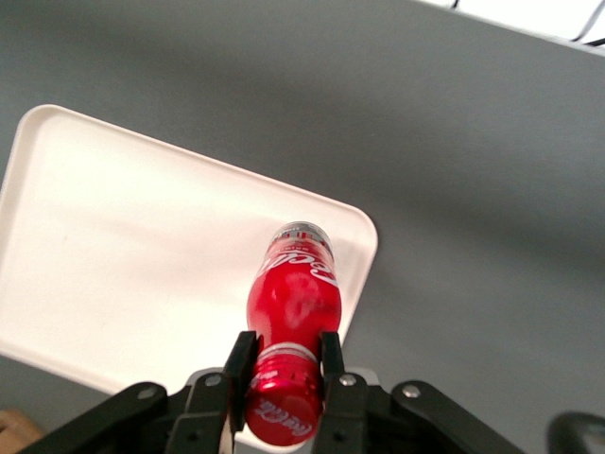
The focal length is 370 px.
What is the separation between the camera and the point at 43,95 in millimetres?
363

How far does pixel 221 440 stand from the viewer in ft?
0.285

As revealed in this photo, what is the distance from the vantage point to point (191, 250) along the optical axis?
1.203ft

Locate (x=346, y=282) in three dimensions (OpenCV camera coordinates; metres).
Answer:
(0.039, 0.055, 0.363)

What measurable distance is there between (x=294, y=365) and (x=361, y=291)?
0.255 metres

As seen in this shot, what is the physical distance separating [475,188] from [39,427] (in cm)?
51.9

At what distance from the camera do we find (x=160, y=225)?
0.366 metres

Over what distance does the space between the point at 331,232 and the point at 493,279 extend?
168mm

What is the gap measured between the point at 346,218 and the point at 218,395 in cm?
27.1

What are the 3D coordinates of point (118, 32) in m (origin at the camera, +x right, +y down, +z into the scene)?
(-0.186, -0.193, 0.356)

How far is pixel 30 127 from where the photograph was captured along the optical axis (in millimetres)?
363

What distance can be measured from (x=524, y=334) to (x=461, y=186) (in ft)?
0.532

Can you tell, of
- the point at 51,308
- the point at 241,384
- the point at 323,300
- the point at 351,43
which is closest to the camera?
the point at 241,384

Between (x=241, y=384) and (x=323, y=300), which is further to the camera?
(x=323, y=300)

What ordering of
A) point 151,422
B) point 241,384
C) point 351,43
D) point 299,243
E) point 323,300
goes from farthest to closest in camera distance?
1. point 351,43
2. point 299,243
3. point 323,300
4. point 241,384
5. point 151,422

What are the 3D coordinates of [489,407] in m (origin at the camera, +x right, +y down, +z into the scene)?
(0.187, 0.184, 0.369)

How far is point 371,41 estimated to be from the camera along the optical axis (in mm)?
348

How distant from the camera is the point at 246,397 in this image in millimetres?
117

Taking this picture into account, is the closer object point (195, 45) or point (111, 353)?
point (195, 45)

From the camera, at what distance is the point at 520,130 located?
34.9 centimetres

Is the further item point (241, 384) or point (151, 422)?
point (241, 384)

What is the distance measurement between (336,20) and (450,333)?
12.91 inches

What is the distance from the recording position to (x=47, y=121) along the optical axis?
0.364 m
